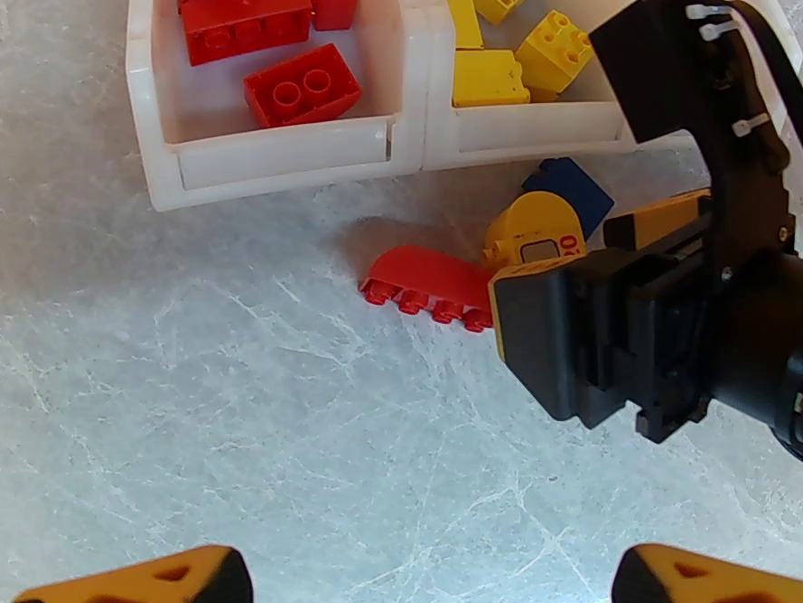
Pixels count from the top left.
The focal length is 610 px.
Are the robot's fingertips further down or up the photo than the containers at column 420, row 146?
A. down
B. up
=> A
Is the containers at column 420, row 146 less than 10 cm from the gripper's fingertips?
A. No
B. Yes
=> A
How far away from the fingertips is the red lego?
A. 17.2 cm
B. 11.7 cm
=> A
